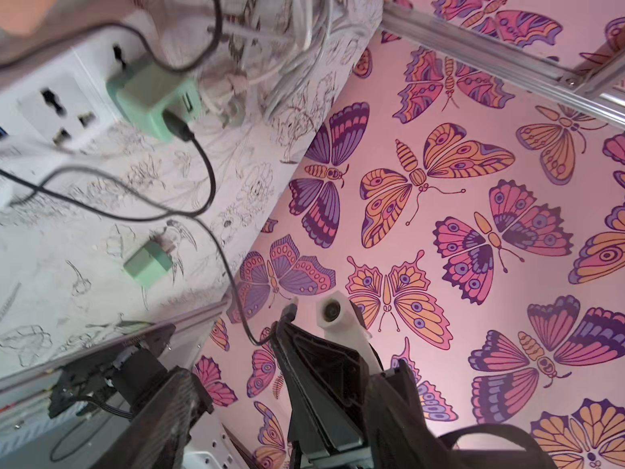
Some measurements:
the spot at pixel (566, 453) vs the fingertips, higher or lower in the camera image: lower
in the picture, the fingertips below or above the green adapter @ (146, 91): below
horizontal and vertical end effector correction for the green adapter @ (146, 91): 8.4 cm left / 8.7 cm up
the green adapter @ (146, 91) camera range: 17.1 cm
